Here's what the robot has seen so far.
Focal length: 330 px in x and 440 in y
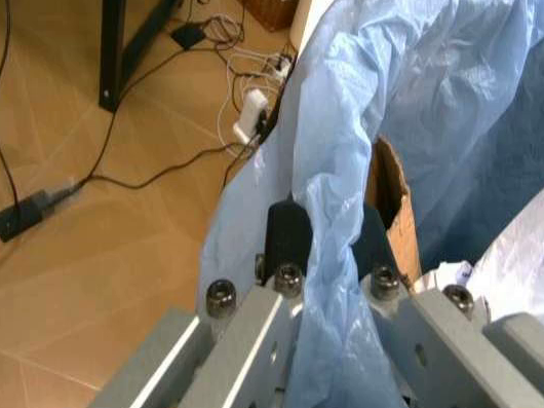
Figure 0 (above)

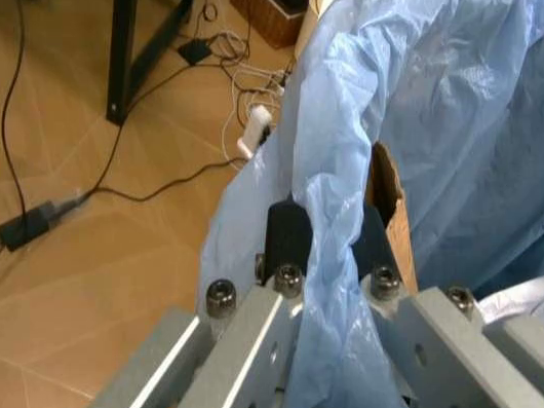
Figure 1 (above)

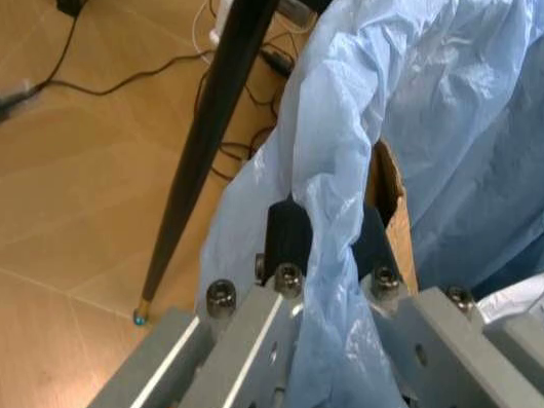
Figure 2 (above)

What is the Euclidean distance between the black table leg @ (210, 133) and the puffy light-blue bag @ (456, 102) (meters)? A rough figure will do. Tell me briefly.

About 0.35 meters, straight-line.

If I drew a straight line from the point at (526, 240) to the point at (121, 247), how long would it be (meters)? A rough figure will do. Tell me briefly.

I'd say 0.87 meters.

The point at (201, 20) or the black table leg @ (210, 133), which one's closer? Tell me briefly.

Pretty sure it's the black table leg @ (210, 133).

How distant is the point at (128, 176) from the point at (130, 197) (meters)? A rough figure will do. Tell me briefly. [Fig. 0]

That's roughly 0.07 meters.

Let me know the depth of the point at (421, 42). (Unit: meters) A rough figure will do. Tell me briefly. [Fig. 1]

I'd say 0.13 meters.

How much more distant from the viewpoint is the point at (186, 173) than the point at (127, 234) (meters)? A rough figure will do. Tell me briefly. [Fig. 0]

by 0.19 meters

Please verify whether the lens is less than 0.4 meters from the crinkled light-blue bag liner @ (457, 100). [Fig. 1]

Yes.

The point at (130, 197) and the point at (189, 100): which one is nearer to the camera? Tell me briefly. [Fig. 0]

The point at (130, 197), it seems.

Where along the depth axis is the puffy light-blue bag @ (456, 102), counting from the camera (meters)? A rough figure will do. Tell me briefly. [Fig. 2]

Depth: 0.16 meters.

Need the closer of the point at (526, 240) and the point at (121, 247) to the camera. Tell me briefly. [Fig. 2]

The point at (526, 240), it seems.

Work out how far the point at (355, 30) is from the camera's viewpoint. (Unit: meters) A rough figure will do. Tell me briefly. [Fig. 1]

Roughly 0.10 meters from the viewpoint.

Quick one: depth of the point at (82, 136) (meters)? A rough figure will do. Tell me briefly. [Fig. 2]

It's 0.96 meters away.

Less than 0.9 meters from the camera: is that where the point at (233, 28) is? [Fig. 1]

No.

